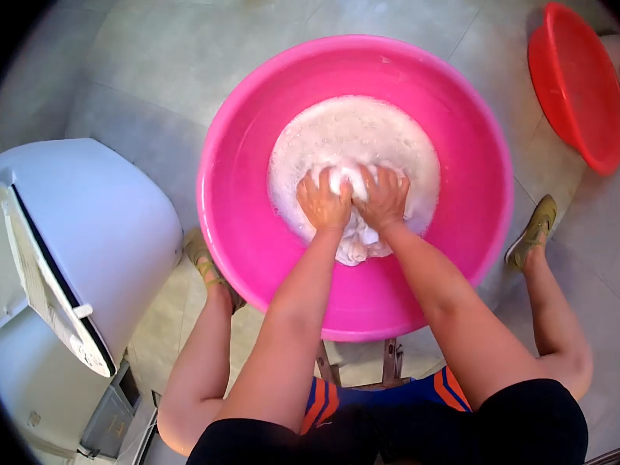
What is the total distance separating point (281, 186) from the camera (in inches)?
19.02

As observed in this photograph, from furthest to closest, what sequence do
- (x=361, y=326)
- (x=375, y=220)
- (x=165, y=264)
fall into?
(x=165, y=264), (x=375, y=220), (x=361, y=326)

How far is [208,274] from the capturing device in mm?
537

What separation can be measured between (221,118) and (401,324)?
17.24 inches

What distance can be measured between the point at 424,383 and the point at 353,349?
37.8 centimetres

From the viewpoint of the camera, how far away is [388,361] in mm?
520

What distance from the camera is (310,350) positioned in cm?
26.4

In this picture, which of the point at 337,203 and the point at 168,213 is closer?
the point at 337,203

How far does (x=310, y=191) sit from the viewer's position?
0.44m

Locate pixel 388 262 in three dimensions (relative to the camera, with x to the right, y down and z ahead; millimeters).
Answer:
(177, 67, 516)

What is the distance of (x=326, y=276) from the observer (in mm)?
384

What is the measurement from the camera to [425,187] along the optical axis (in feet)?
1.47

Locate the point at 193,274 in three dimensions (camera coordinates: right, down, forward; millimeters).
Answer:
(-347, 121, 633)

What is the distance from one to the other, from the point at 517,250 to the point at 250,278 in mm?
671

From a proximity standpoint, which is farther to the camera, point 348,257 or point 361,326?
point 348,257

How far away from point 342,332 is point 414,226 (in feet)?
0.89

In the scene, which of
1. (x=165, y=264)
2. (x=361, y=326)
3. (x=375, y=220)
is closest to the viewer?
(x=361, y=326)

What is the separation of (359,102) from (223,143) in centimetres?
26.4

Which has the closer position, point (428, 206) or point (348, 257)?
point (428, 206)

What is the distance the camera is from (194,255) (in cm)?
55.7

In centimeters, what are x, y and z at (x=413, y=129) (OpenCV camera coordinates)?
(19.8, -20.4, 40.1)

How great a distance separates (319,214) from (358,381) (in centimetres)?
66.3

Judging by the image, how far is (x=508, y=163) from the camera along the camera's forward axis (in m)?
0.23
